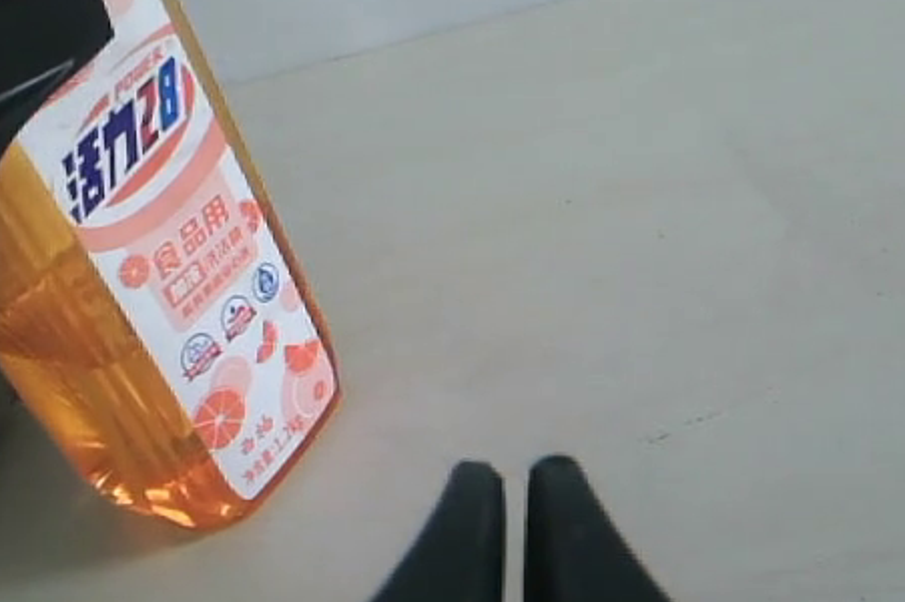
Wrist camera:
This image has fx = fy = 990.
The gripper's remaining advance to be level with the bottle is 7 inches.
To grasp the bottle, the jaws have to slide left.
